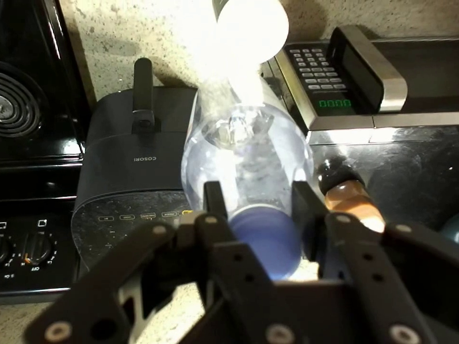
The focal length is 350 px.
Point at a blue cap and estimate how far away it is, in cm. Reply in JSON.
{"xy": [262, 226], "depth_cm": 15.0}
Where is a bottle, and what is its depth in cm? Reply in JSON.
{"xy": [247, 148], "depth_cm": 18.4}
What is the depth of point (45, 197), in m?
0.704
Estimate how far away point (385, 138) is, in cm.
47.3
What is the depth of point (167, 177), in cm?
52.5
